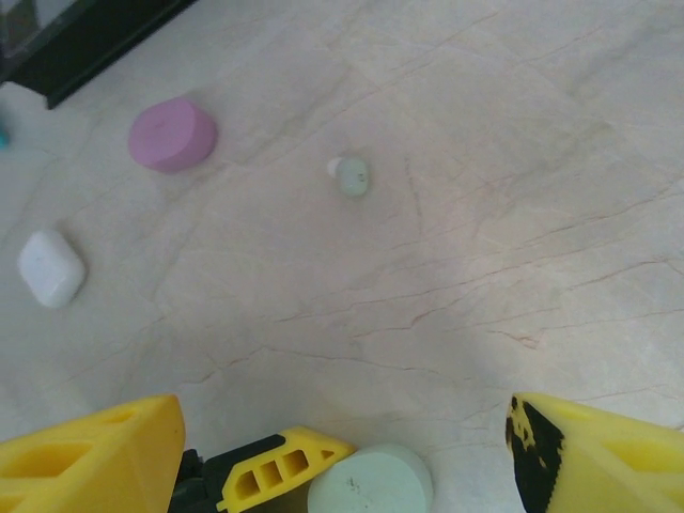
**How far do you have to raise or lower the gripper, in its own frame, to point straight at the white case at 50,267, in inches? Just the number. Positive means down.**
2.7

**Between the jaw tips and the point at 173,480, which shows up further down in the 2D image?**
The point at 173,480

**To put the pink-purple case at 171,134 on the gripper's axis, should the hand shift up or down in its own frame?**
up

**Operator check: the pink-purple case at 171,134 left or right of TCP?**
left

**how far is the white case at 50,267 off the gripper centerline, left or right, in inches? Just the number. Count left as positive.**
8.4

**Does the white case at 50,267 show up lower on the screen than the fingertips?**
Nope

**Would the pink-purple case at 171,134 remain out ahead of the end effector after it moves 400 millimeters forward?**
Nope

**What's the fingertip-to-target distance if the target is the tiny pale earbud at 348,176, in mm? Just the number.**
158

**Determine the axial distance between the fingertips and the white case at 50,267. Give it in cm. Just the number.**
20.2

